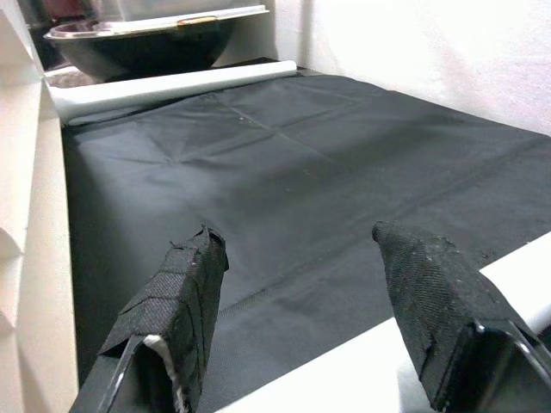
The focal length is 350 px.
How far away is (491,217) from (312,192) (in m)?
0.162

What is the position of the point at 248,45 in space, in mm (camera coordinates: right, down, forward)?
(-72, -396, 854)

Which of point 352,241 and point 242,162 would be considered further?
point 242,162

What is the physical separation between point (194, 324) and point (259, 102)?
1.833 feet

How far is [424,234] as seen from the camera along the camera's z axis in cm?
8.3

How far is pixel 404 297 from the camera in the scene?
86 mm

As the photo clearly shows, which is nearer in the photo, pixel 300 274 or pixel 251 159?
pixel 300 274

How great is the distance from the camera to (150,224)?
1.054 ft

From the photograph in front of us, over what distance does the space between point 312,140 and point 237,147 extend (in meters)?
0.098

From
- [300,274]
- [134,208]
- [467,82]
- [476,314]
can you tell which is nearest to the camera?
[476,314]

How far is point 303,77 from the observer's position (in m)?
0.719

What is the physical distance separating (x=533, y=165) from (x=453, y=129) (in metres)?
0.116

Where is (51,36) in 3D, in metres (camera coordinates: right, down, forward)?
(-0.473, -0.354, 0.723)

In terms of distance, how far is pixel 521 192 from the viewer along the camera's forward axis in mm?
328

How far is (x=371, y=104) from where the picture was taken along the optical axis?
558 mm

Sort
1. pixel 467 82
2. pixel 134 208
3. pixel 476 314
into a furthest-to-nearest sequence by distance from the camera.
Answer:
pixel 467 82, pixel 134 208, pixel 476 314

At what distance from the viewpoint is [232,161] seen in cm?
41.9

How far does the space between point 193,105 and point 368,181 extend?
1.170 ft

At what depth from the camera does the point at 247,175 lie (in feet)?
1.279

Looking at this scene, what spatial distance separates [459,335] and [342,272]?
0.191 m

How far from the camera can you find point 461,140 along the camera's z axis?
0.432 meters

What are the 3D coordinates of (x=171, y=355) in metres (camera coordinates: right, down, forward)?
(-0.019, 0.027, 0.063)

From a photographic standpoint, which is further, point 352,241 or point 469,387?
point 352,241
